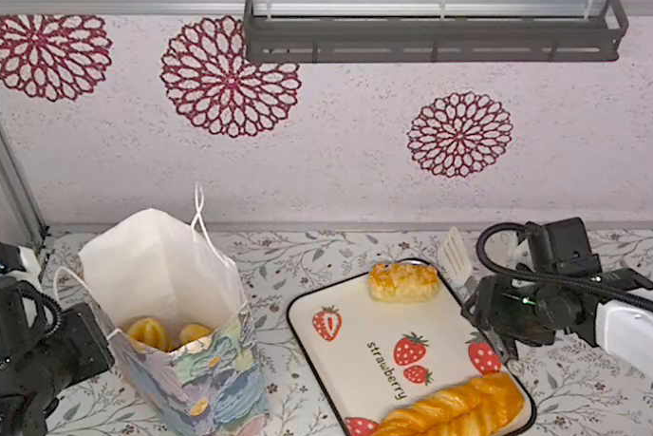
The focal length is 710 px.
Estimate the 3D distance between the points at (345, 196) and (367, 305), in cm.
22.5
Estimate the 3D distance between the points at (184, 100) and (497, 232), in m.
0.539
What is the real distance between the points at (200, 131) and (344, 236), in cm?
30.0
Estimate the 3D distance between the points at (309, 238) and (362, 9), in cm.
41.3
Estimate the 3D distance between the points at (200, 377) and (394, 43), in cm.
48.3
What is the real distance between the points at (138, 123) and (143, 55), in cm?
12.2
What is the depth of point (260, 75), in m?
1.057
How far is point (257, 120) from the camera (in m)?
1.120
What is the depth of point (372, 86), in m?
1.077
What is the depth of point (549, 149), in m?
1.164
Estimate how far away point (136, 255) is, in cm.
92.3
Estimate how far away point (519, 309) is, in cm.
83.6
